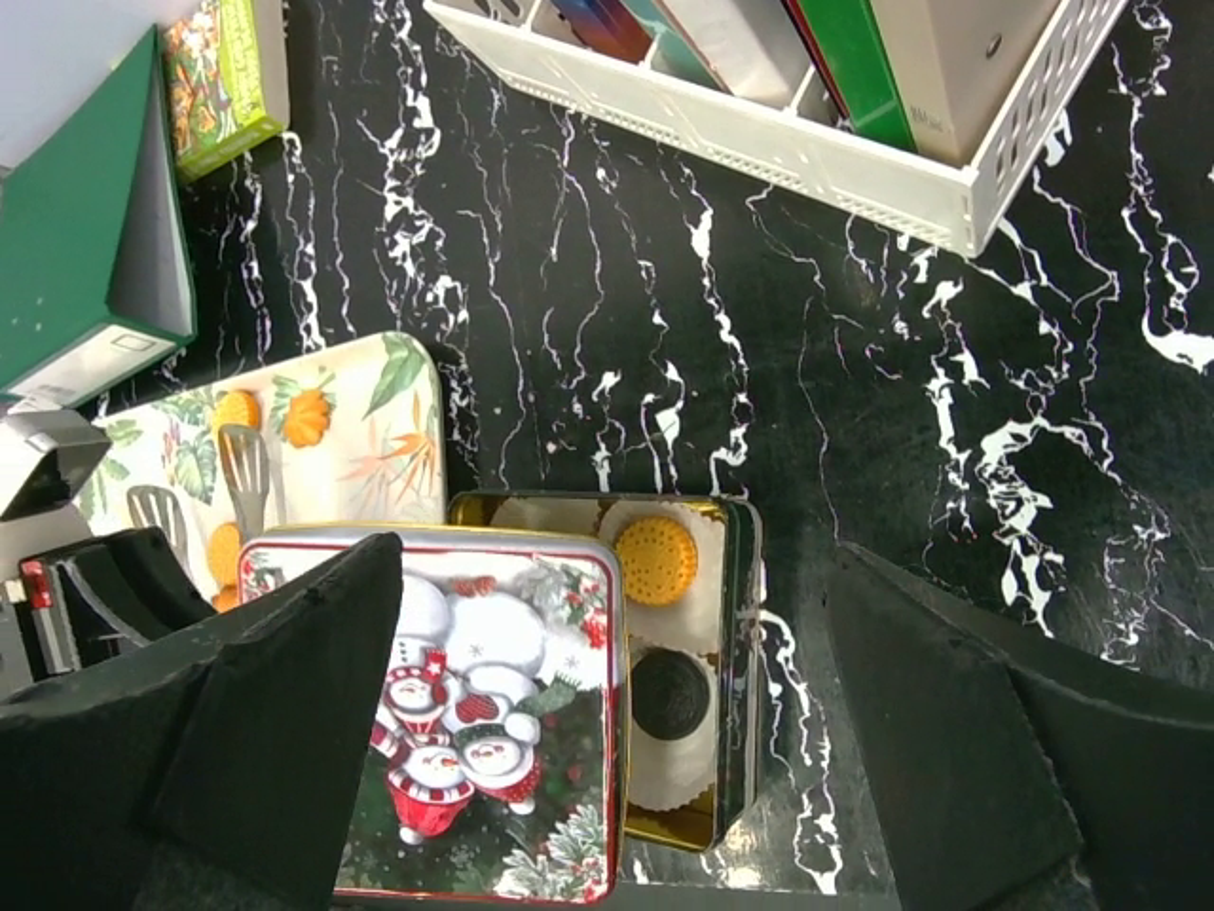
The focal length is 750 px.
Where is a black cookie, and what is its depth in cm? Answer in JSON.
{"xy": [672, 693], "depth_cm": 39.6}
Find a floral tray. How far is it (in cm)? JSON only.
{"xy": [372, 469], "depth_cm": 52.4}
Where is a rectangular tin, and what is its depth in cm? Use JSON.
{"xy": [693, 826], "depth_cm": 36.0}
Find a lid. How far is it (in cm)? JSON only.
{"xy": [490, 796], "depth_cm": 32.4}
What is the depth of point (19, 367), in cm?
62.4
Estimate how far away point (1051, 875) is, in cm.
7.2
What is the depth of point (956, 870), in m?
0.09
